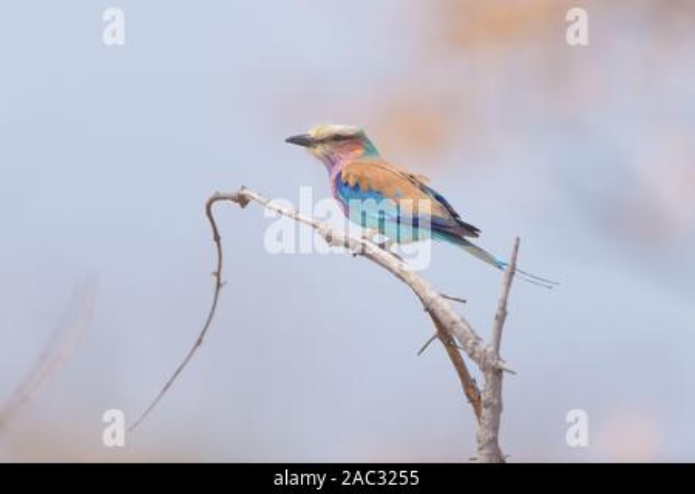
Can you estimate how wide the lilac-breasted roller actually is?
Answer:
0.08 meters
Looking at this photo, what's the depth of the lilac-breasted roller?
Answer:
1.64 meters
